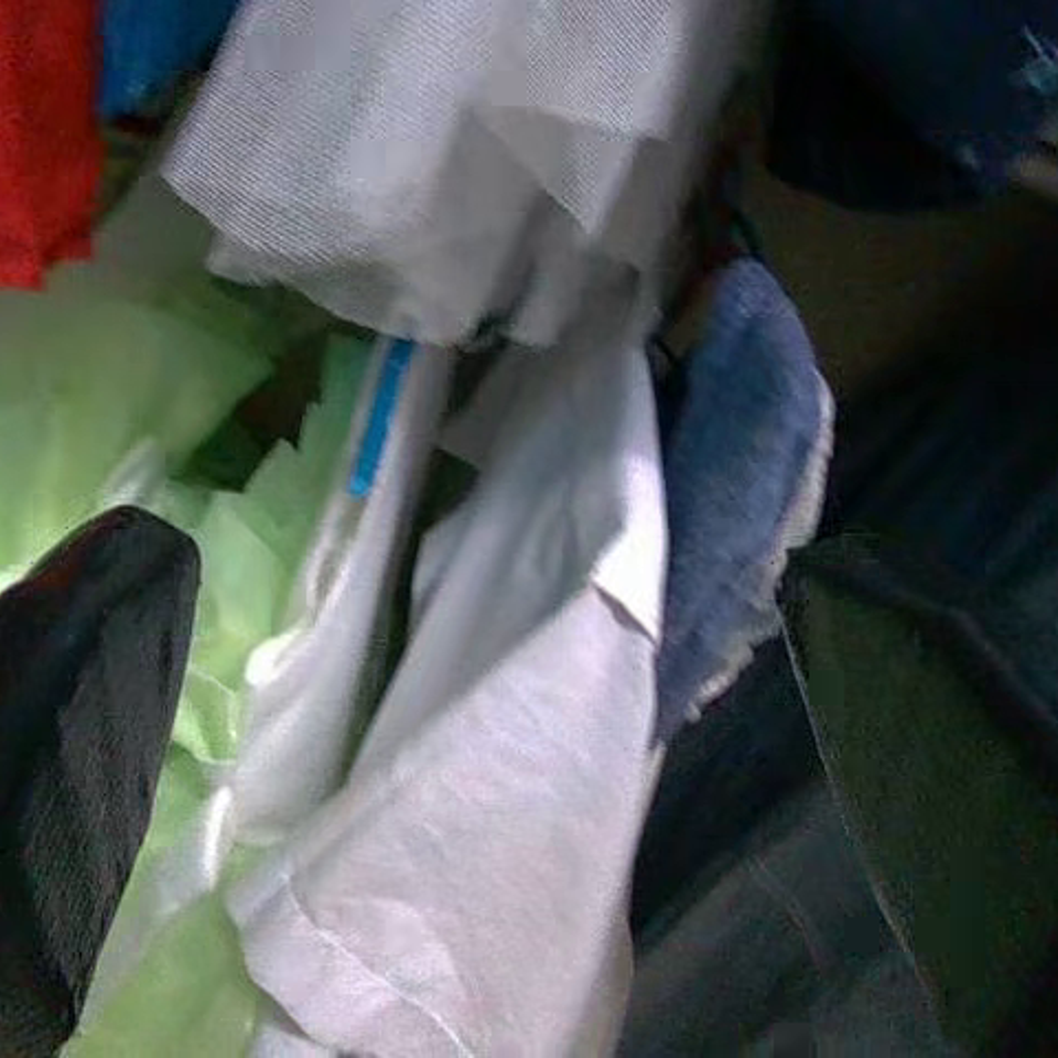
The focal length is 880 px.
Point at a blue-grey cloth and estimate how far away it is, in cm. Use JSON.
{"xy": [746, 406], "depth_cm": 22.8}
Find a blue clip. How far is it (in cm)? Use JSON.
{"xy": [393, 369], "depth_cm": 27.0}
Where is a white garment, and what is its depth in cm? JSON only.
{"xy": [444, 913], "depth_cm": 24.1}
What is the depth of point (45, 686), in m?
0.064
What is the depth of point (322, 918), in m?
0.244
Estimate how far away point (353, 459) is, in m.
0.285
